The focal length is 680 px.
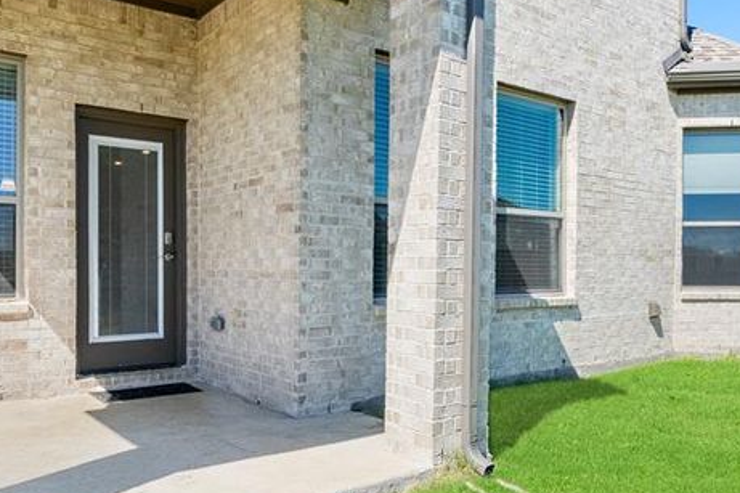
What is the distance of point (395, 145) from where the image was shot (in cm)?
419

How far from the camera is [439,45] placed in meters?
3.92

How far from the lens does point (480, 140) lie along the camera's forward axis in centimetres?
399

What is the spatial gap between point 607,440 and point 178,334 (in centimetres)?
382

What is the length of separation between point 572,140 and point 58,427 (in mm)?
5668

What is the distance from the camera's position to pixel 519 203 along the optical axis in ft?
23.1

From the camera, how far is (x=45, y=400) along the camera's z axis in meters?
5.41

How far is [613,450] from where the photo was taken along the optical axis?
445 centimetres

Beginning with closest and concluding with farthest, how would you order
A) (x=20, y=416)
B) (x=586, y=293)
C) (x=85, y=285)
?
1. (x=20, y=416)
2. (x=85, y=285)
3. (x=586, y=293)

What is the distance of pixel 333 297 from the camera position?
5.30 meters

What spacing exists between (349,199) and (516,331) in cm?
248

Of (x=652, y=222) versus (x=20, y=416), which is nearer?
(x=20, y=416)

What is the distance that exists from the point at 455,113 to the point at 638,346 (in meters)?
5.21

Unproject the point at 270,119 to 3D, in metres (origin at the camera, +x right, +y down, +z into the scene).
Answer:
(-0.78, -0.99, 5.44)

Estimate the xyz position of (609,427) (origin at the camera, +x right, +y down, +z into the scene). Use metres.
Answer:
(1.79, 1.36, 5.02)

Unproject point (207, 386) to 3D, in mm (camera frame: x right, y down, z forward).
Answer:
(-1451, 1257, 6075)

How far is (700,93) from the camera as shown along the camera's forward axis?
856 centimetres

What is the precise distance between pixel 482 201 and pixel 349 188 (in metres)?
1.67

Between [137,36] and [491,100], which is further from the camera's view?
[137,36]

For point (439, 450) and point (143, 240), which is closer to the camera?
point (439, 450)

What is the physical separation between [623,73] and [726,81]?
1410 mm

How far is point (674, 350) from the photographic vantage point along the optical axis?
8402mm

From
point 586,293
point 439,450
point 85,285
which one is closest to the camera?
point 439,450
